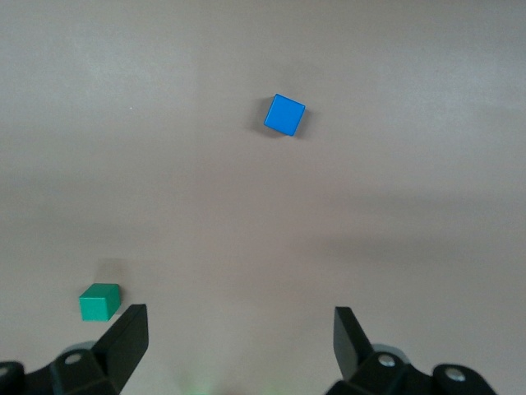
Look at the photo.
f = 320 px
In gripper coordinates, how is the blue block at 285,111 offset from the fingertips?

right: 1.8 inches, up: 6.1 inches, forward: 13.4 inches

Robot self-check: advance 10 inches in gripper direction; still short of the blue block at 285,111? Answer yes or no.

yes

